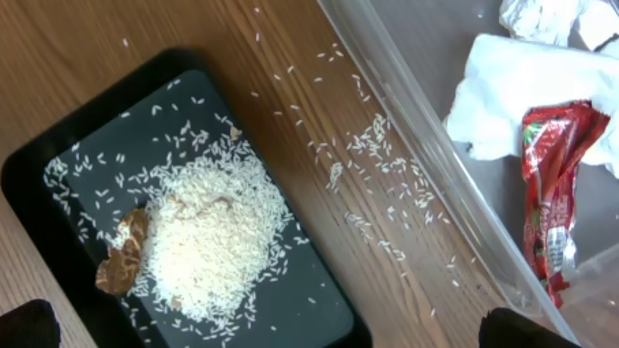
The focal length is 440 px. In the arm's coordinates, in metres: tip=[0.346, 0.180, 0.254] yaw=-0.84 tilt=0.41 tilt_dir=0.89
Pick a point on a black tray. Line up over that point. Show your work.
Black tray: pixel (312, 330)
Where the gripper would land: (293, 194)
Error right in the image: about 0.017 m
Error up in the image: about -0.111 m
Image right, in the arm's axes = (cos(yaw), sin(yaw)) = (cos(-0.84), sin(-0.84)) = (0.667, -0.745)
Image up, in the arm's axes = (-sin(yaw), cos(yaw)) = (0.745, 0.667)
Move = error right * image right + error up * image up = 0.017 * (0.667, -0.745) + (-0.111) * (0.745, 0.667) = (-0.071, -0.087) m
Goal = tip + move = (0.346, 0.180) + (-0.071, -0.087) = (0.275, 0.093) m
Distance to move = sqrt((-0.071)^2 + (-0.087)^2) = 0.112 m
Lined up to begin with (within 0.02 m)? 0.112 >= 0.02, so no
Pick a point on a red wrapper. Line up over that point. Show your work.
Red wrapper: pixel (551, 183)
Where the gripper would land: (293, 194)
Error right in the image: about 0.174 m
Error up in the image: about 0.016 m
Image right, in the arm's axes = (cos(yaw), sin(yaw)) = (cos(-0.84), sin(-0.84)) = (0.667, -0.745)
Image up, in the arm's axes = (-sin(yaw), cos(yaw)) = (0.745, 0.667)
Move = error right * image right + error up * image up = 0.174 * (0.667, -0.745) + 0.016 * (0.745, 0.667) = (0.128, -0.119) m
Goal = tip + move = (0.346, 0.180) + (0.128, -0.119) = (0.474, 0.061) m
Distance to move = sqrt(0.128^2 + (-0.119)^2) = 0.175 m
Lined up to begin with (within 0.02 m)? 0.175 >= 0.02, so no
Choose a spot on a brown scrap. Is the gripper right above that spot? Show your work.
Brown scrap: pixel (120, 264)
Where the gripper would land: (293, 194)
Error right in the image: about -0.134 m
Error up in the image: about -0.055 m
Image right, in the arm's axes = (cos(yaw), sin(yaw)) = (cos(-0.84), sin(-0.84)) = (0.667, -0.745)
Image up, in the arm's axes = (-sin(yaw), cos(yaw)) = (0.745, 0.667)
Move = error right * image right + error up * image up = -0.134 * (0.667, -0.745) + (-0.055) * (0.745, 0.667) = (-0.130, 0.063) m
Goal = tip + move = (0.346, 0.180) + (-0.130, 0.063) = (0.216, 0.243) m
Distance to move = sqrt((-0.130)^2 + 0.063^2) = 0.144 m
Lined up (within 0.02 m)? 0.144 >= 0.02, so no
